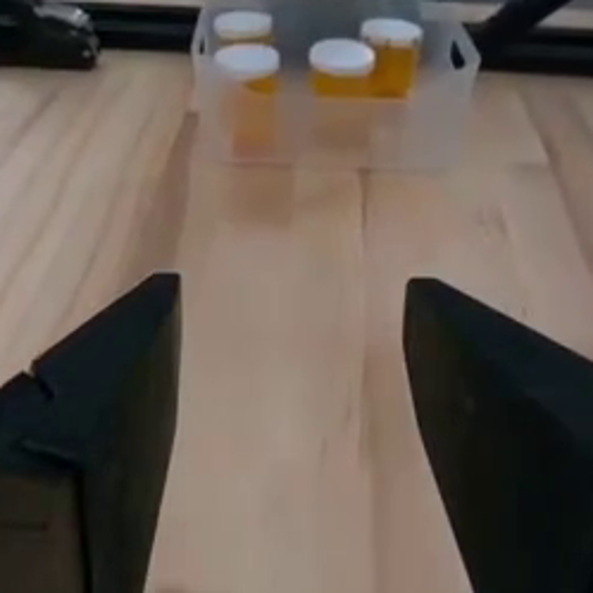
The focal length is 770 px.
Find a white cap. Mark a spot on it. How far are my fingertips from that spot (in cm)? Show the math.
Where the fingertips would meet: at (308, 321), depth: about 11.0 cm
White cap: at (339, 55), depth: about 54.3 cm
Forward = object depth - fingertip depth = 54.3 - 11.0 = 43.3 cm
Right of the fingertips: about 6.2 cm
Down from the fingertips: about -11.1 cm
Straight-line distance = sqrt(forward^2 + right^2 + down^2) = sqrt(43.3^2 + 6.2^2 + (-11.1)^2) = 45.1 cm
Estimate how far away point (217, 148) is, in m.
0.550
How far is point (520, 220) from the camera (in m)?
0.496
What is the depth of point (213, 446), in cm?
34.2
